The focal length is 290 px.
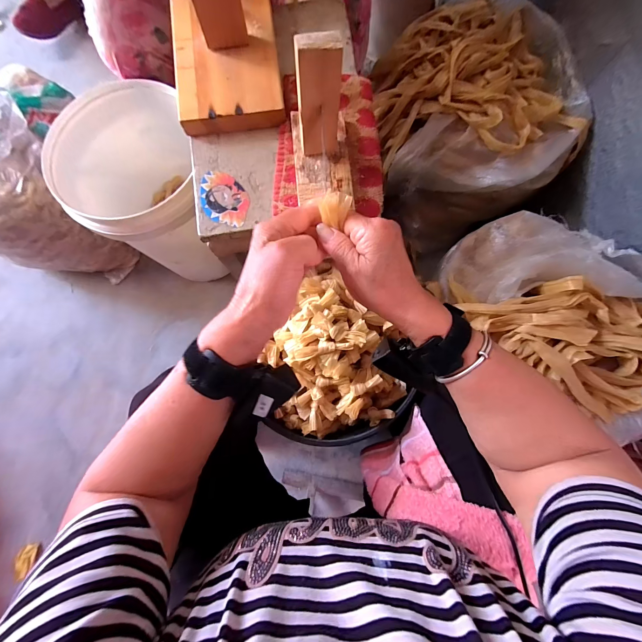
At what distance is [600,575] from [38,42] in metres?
1.80

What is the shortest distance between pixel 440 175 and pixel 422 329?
482 millimetres

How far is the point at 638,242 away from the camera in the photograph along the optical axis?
524mm

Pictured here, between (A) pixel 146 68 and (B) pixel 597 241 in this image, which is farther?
(A) pixel 146 68

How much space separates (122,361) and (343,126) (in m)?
0.81

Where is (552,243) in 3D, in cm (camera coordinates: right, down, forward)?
(37.2, -12.5, 46.3)

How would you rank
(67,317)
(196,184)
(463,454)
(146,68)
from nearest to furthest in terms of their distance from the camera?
(463,454) → (196,184) → (146,68) → (67,317)

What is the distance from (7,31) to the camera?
101.5 centimetres

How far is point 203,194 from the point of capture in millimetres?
388

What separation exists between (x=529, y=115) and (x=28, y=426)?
53.68 inches

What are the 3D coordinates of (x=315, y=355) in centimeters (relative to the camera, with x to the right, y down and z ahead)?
(-0.7, 4.8, 39.5)

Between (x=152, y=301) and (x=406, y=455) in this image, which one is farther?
(x=152, y=301)

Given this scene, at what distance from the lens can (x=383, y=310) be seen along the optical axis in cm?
24.8

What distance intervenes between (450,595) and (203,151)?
527mm

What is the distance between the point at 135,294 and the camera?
2.692 feet

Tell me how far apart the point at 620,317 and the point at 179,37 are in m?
0.81

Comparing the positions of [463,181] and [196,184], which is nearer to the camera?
[196,184]

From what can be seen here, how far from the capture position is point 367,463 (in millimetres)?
439

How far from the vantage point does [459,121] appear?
0.55 meters

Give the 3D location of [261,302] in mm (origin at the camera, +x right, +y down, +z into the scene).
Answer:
(-46, -15, 222)

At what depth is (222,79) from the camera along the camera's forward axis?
386mm

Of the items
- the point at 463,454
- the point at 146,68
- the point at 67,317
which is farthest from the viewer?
the point at 67,317

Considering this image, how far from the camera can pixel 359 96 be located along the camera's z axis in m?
0.41
